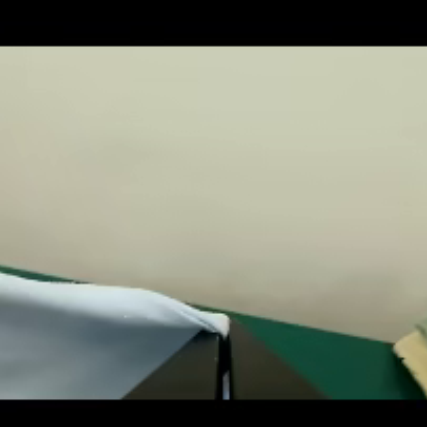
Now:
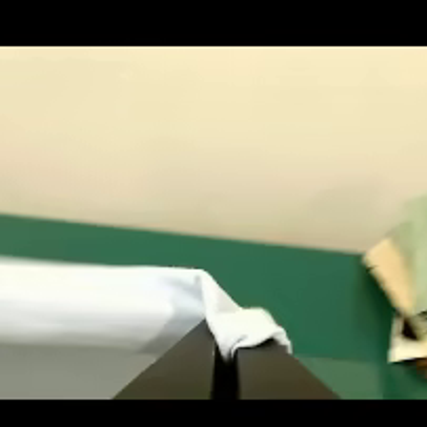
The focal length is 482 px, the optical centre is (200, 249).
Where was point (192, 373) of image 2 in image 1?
on the gripper
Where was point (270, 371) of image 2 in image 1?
on the gripper
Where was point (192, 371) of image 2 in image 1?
on the gripper
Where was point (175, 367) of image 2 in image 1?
on the gripper
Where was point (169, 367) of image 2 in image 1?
on the gripper
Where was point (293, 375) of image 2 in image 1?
on the gripper
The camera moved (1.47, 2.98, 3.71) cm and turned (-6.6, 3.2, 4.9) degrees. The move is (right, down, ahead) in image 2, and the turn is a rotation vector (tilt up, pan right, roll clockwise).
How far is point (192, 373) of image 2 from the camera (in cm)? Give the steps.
Same point in image 1: it moves with the camera, so can't triangulate
Depth by eye ≈ 11.6 cm
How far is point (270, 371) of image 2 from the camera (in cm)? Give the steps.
Same point in image 1: it moves with the camera, so can't triangulate
Depth by eye ≈ 11.6 cm
